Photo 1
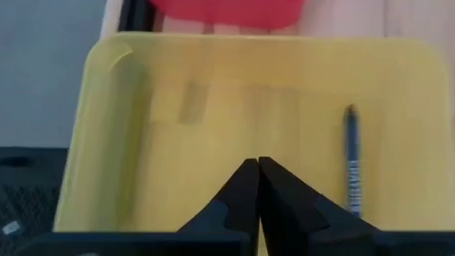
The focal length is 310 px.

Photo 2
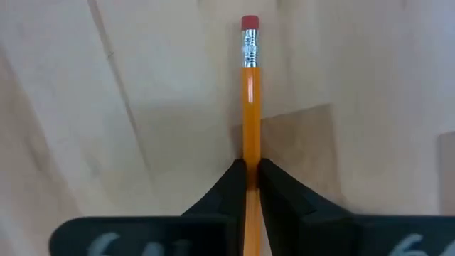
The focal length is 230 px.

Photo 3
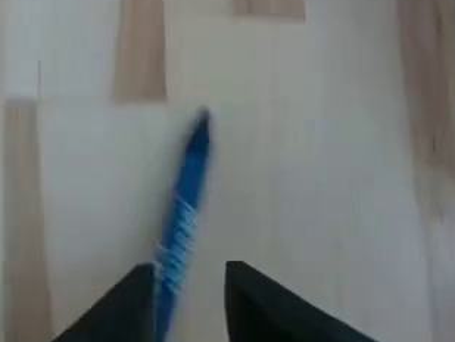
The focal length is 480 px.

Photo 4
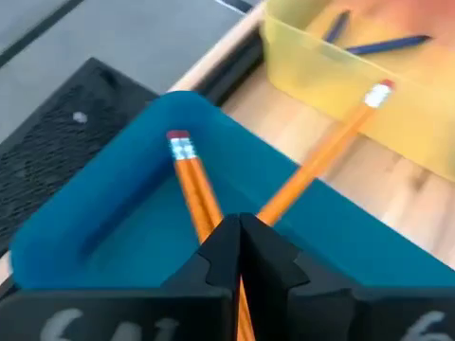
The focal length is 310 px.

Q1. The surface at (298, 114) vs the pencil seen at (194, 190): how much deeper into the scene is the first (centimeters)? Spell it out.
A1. Six centimetres.

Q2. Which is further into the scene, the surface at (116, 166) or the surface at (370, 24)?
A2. The surface at (370, 24).

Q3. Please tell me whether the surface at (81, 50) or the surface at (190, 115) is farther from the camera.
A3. The surface at (81, 50).

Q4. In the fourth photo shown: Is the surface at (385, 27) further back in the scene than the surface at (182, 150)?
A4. Yes.

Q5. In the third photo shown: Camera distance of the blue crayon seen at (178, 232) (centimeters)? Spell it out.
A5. Twelve centimetres.

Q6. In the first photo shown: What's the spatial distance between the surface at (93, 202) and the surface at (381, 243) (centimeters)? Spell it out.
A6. Seventeen centimetres.

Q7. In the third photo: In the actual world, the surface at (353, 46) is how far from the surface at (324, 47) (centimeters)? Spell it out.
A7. One centimetre.

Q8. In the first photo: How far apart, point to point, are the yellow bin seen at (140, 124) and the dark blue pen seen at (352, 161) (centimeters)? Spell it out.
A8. Fifteen centimetres.

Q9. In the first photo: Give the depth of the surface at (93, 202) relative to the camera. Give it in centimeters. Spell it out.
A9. Eighteen centimetres.

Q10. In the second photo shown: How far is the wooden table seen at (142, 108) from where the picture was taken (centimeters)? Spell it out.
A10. Ten centimetres.

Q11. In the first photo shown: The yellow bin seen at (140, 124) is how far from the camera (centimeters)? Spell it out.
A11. Twenty-two centimetres.

